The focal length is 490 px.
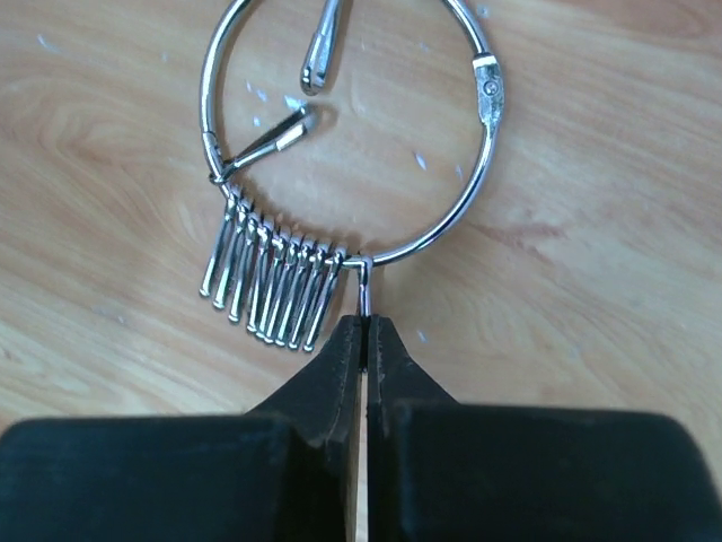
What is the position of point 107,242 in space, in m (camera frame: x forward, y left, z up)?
(0.163, 0.085, 0.010)

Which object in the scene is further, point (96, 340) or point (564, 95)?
point (96, 340)

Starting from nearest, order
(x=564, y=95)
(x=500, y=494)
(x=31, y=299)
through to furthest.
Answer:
1. (x=500, y=494)
2. (x=564, y=95)
3. (x=31, y=299)

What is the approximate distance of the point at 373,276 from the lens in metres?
0.150

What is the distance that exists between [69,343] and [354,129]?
134 mm

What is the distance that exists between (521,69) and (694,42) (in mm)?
40

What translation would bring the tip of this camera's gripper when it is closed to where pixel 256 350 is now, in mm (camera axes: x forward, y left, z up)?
(17, 31, -10)

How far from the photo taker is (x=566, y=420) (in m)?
0.034

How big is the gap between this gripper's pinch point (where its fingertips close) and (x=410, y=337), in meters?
0.022

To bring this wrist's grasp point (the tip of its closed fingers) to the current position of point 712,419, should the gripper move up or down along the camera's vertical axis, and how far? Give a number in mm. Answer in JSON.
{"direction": "down", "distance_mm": 28}

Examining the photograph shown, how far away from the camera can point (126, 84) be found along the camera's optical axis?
143 mm

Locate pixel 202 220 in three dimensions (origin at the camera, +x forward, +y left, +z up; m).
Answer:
(0.154, 0.050, 0.016)

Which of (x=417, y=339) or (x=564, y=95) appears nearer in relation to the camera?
(x=564, y=95)

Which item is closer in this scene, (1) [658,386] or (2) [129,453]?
(2) [129,453]

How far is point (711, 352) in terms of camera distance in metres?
0.139

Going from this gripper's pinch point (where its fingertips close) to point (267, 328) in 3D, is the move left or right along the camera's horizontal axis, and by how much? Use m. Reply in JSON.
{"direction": "left", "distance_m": 0.026}

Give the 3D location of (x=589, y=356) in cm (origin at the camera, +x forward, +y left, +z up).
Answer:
(14.6, -6.9, -2.6)

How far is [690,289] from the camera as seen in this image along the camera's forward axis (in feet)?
0.440

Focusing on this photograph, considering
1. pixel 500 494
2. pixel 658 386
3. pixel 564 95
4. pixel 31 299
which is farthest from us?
pixel 31 299

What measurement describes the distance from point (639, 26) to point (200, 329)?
0.156 metres

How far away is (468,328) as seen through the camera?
150 mm

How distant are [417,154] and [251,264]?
0.205 ft

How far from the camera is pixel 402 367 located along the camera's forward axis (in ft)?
0.331

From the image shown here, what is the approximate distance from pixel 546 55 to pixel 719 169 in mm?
54

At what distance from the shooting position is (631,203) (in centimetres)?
13.0

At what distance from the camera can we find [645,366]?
14.4 cm

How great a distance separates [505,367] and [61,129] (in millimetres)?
159
